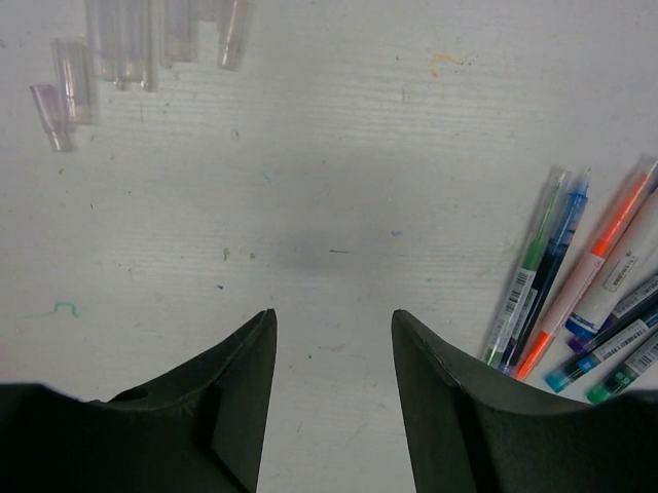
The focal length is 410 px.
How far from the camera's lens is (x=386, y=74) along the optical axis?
0.20 metres

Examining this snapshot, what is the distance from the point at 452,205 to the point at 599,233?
7.8cm

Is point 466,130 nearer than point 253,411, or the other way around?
point 253,411

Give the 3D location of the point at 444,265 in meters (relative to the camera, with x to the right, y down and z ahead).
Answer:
(0.058, 0.007, 0.219)

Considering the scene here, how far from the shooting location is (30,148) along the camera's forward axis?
8.58 inches

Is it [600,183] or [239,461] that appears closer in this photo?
[239,461]

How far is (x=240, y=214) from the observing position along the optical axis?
8.65 inches

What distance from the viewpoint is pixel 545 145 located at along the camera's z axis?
7.91 inches

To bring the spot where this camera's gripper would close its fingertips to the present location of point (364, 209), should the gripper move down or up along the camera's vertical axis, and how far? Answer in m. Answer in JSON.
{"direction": "up", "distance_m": 0.041}

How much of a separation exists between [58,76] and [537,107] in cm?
24.5

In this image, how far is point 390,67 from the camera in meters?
0.20

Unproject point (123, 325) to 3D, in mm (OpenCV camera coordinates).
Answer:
(-128, 43, 241)

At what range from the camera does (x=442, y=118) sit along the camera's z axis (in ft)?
0.66

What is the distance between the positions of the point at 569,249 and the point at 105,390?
28.7 cm

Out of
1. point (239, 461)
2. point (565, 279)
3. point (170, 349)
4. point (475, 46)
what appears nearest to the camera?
point (239, 461)

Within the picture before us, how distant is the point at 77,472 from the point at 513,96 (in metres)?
0.22

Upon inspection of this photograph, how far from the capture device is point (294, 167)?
0.21 metres

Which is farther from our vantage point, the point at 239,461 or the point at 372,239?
the point at 372,239

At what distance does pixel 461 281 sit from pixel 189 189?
156mm

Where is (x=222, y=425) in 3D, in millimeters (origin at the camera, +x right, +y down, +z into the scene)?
(-23, 34, 80)

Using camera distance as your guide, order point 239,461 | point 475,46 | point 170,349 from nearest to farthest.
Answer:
point 239,461
point 475,46
point 170,349

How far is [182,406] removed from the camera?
6.5 centimetres

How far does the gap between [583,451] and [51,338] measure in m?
0.29

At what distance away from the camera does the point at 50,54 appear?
0.674 ft

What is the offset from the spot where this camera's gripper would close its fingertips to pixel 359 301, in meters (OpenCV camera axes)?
(0.014, 0.009, 0.078)

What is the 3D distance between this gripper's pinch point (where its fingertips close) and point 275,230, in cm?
8.4

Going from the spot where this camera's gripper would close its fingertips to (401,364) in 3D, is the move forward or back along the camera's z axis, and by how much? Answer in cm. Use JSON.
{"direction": "back", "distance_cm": 2.0}
